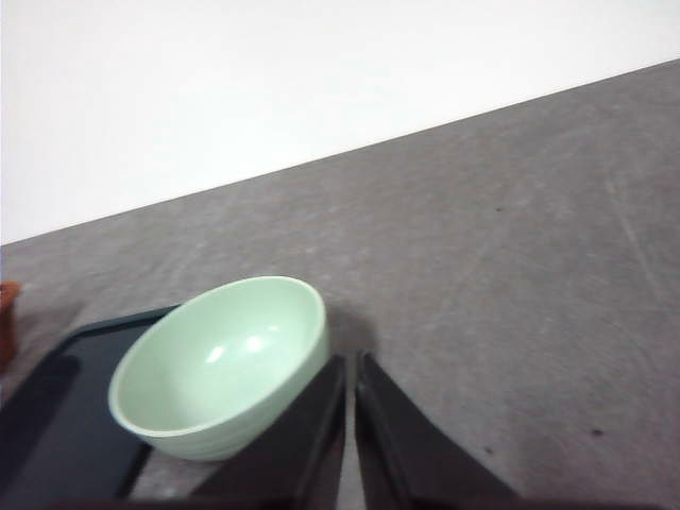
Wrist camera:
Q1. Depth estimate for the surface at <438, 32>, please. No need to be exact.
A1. About 64 cm from the camera.

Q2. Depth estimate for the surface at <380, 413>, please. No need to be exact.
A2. About 9 cm from the camera.

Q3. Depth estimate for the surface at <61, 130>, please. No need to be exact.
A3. About 73 cm from the camera.

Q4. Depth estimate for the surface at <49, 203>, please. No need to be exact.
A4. About 80 cm from the camera.

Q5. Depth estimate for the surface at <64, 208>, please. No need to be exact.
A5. About 80 cm from the camera.

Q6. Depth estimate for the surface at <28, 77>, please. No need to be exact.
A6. About 69 cm from the camera.

